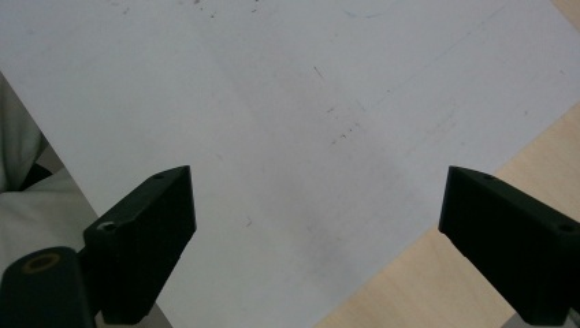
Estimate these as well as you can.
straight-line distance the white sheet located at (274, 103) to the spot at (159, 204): 217 mm
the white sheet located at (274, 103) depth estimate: 282 mm
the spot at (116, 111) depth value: 270 mm
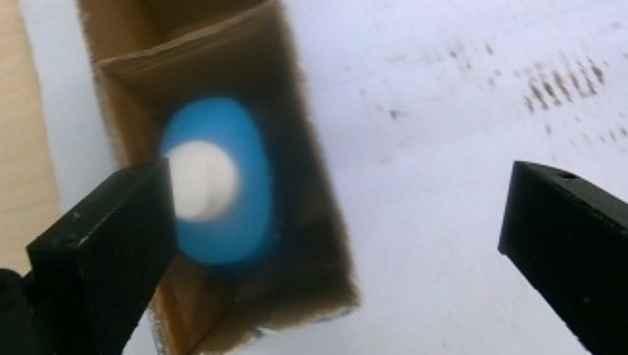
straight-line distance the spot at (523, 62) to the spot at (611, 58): 76 mm
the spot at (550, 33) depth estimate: 369 mm
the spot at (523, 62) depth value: 367 mm
